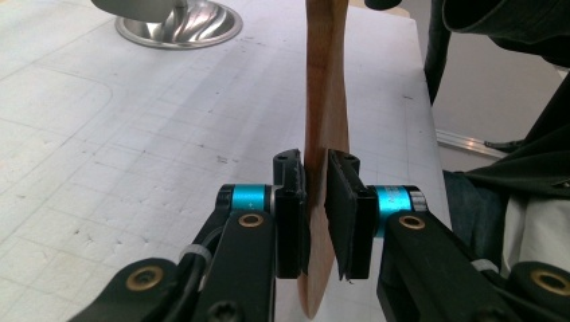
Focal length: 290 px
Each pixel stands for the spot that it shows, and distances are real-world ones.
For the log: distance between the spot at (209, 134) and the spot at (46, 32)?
24.4 cm
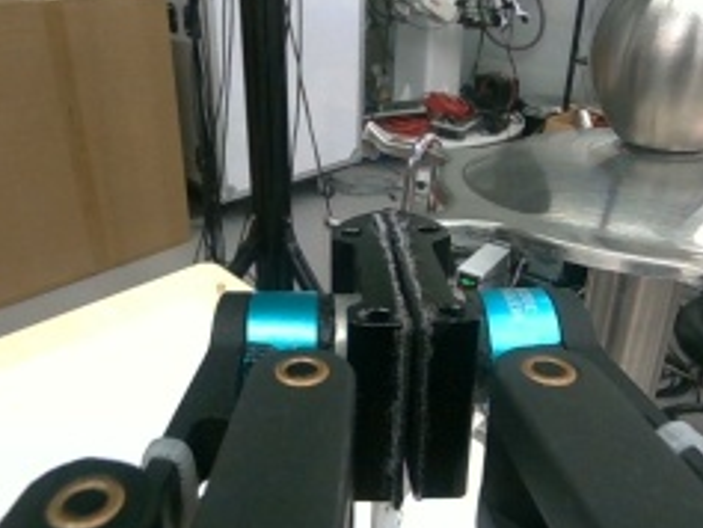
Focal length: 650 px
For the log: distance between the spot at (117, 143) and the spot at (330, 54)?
98.7 cm
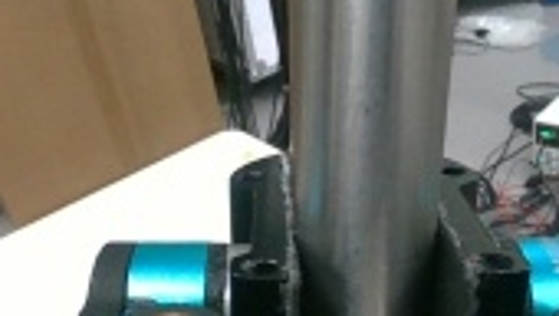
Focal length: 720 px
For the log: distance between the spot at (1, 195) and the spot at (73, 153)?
23.7 cm
